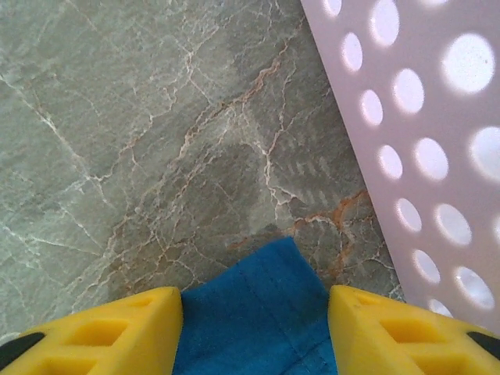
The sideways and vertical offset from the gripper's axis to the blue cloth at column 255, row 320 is 0.00 meters to the right and 0.01 meters down.
